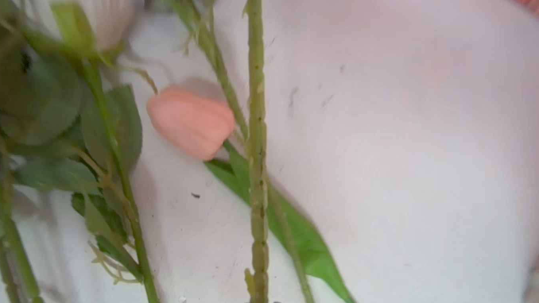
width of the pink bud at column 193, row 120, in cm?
2.9

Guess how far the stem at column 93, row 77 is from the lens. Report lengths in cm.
14.5

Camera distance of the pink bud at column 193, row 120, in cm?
14.2

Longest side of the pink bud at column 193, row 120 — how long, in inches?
1.7

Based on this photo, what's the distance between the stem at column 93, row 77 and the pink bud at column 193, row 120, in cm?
6.0

